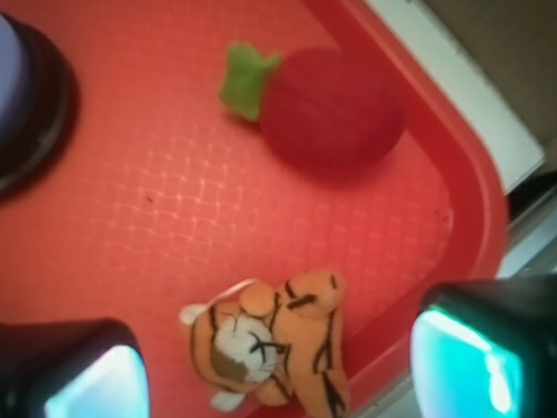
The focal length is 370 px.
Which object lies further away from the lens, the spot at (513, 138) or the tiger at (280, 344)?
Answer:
spot at (513, 138)
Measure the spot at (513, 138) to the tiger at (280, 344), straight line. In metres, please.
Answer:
0.16
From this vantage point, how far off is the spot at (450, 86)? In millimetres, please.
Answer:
186
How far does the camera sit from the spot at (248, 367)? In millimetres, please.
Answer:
112
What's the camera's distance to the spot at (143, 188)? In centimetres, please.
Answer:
16
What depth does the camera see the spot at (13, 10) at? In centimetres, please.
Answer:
17
